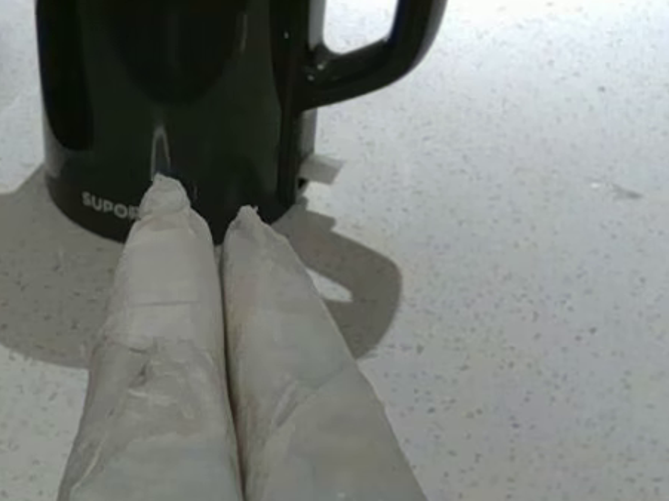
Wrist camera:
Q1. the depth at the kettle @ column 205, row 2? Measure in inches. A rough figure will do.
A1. 15 inches

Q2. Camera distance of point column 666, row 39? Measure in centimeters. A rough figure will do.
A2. 69 centimeters

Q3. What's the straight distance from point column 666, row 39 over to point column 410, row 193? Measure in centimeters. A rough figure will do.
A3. 27 centimeters

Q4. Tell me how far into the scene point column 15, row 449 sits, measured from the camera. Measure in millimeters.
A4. 352 millimeters

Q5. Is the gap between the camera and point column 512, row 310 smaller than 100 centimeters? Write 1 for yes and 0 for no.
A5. 1

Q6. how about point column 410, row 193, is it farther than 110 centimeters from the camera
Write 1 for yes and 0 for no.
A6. 0

